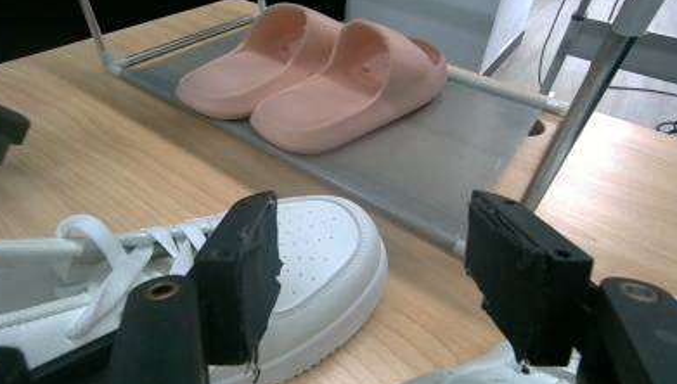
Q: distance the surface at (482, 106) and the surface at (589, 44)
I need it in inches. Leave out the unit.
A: 54.3
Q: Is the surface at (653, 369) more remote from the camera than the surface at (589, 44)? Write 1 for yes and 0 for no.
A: 0
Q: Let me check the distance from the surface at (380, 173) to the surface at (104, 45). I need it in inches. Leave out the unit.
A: 14.3
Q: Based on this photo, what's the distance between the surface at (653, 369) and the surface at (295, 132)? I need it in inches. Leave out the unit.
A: 11.8
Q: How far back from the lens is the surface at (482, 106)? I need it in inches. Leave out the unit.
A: 16.6
